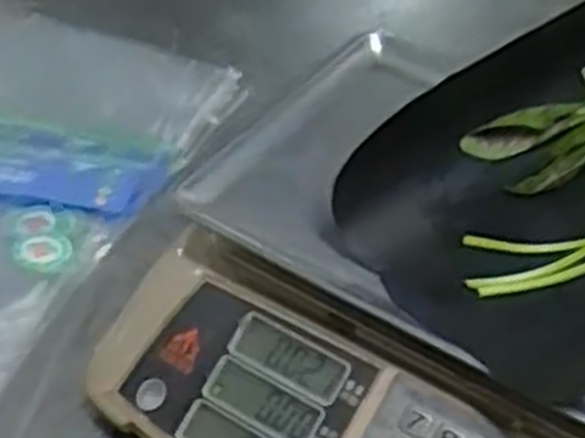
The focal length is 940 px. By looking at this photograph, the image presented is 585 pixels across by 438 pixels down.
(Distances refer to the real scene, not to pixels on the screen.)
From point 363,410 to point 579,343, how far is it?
0.419 ft

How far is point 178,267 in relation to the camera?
23.84 inches

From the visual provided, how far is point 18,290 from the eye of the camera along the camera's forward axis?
661 millimetres

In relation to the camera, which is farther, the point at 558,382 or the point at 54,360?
the point at 54,360

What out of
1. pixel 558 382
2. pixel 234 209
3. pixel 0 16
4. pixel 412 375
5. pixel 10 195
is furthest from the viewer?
pixel 0 16

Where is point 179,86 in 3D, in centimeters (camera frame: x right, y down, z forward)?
(-9.9, -11.6, 85.4)

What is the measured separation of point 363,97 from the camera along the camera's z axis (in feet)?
2.230

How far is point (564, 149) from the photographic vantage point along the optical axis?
585 millimetres

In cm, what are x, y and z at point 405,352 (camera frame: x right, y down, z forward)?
(6.4, 7.6, 52.8)

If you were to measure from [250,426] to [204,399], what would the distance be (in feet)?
0.108

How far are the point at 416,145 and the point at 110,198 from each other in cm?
27.0

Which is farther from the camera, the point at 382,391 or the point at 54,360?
the point at 54,360

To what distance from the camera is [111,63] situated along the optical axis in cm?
87.2

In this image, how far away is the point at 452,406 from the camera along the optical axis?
51.5 cm

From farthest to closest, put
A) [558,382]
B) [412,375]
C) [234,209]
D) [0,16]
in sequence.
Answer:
1. [0,16]
2. [234,209]
3. [412,375]
4. [558,382]

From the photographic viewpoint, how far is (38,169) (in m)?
0.761

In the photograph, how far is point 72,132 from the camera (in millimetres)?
797

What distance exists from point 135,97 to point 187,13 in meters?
0.204

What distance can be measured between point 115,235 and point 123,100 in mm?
163

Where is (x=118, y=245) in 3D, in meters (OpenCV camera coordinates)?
(-0.126, 0.020, 0.702)

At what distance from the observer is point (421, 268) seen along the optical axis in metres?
0.552

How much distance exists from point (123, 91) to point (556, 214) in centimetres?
41.9

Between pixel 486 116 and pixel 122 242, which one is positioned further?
pixel 122 242
